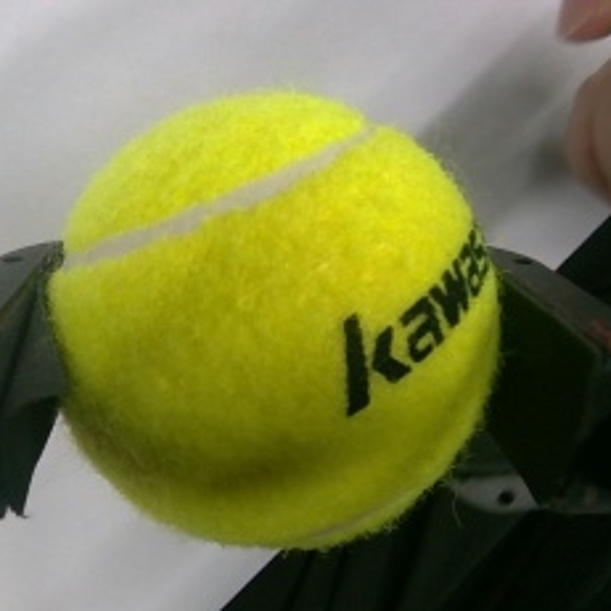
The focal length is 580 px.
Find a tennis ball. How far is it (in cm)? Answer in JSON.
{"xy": [276, 313], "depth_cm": 7.3}
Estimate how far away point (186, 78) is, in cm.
18.2
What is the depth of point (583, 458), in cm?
8.0
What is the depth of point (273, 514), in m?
0.08
